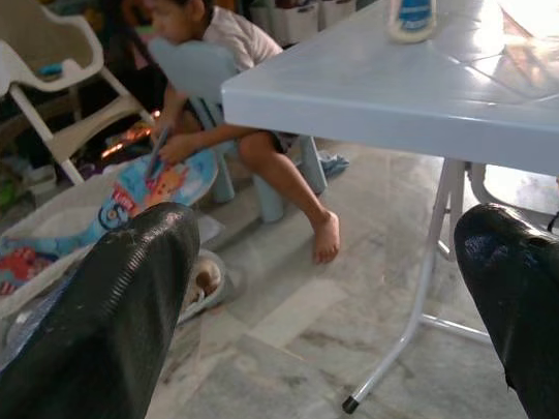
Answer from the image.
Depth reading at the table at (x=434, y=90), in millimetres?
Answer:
396 millimeters
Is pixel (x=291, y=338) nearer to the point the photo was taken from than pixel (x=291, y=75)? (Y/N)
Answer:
N
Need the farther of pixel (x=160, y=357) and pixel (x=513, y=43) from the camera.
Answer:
Pixel (x=513, y=43)
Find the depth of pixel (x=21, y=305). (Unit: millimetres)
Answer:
961 millimeters
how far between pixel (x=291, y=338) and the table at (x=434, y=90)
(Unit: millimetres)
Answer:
794 millimeters
